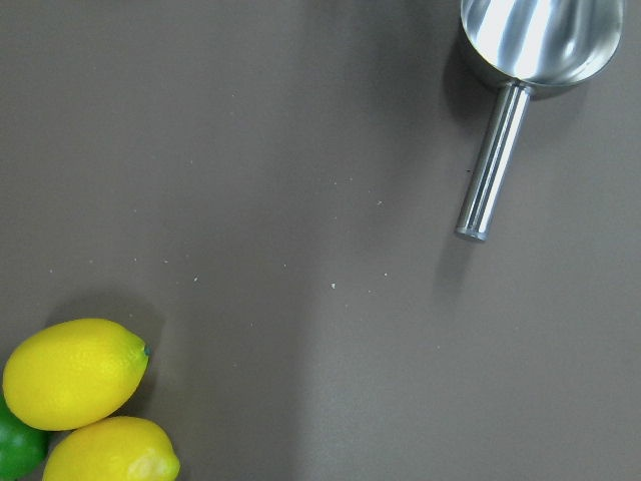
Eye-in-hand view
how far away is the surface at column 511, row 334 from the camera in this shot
0.317 m.
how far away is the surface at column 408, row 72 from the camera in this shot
0.320 m.
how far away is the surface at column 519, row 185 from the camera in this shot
0.315 m.
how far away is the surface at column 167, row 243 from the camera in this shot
0.334 m.
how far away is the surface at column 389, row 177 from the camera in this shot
0.322 m.
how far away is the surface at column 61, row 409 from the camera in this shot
0.275 m.
